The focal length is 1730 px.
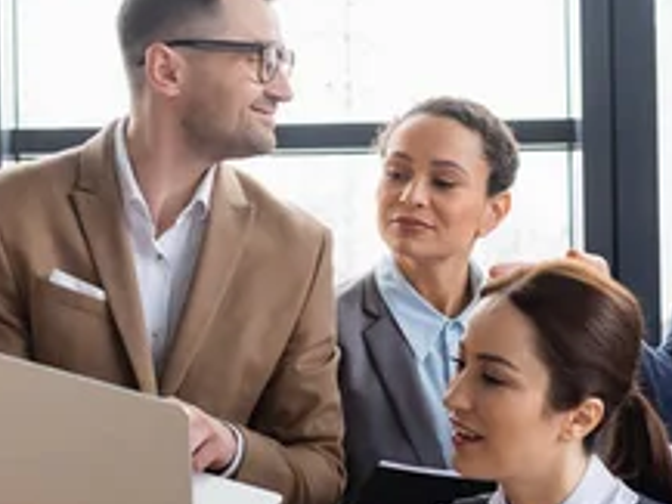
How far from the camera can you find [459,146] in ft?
7.99

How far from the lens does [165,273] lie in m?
2.31

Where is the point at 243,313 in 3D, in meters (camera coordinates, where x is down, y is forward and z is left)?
(0.08, 2.26, 0.12)

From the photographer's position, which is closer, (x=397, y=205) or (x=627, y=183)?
(x=397, y=205)

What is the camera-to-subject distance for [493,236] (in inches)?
134

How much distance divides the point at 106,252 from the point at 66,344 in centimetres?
13

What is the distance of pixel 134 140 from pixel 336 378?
43 centimetres

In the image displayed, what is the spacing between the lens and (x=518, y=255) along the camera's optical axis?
11.2ft

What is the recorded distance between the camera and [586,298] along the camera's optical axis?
2.04 meters

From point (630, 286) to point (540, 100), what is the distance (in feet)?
1.35

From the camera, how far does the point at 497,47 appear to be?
341 centimetres

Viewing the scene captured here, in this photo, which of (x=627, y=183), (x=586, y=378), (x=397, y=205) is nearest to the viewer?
(x=586, y=378)

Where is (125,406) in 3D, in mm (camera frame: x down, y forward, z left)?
(147, 1648, 200)

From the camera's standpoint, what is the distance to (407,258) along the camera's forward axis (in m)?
2.43

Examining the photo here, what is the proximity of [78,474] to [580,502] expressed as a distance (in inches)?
23.8

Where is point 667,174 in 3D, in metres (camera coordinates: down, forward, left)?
(-0.15, 3.39, -0.65)

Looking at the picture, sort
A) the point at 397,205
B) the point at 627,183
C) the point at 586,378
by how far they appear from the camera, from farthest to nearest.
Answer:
the point at 627,183 → the point at 397,205 → the point at 586,378

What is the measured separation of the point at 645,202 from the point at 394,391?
3.59 ft

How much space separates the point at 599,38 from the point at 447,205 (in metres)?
1.05

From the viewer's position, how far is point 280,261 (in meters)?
2.31

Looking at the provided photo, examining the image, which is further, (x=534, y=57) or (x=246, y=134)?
(x=534, y=57)

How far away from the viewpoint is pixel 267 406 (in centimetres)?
232
